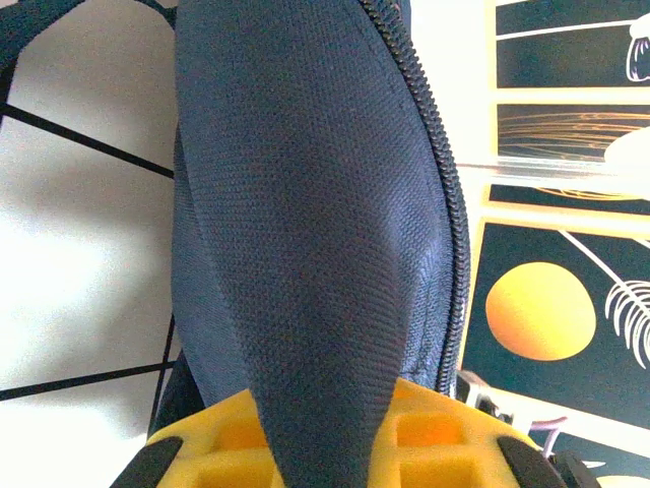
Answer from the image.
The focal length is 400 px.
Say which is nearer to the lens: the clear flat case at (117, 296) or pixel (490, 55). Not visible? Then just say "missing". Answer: missing
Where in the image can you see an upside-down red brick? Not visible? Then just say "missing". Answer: missing
